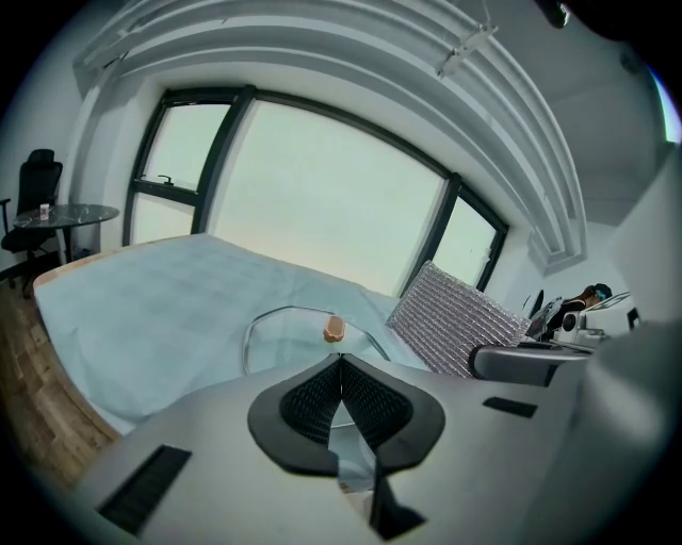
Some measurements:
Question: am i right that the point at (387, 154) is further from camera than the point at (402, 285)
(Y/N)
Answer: N.

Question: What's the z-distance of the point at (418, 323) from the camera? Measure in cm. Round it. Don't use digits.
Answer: Sixteen centimetres.

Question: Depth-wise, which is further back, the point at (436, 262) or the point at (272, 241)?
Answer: The point at (436, 262).

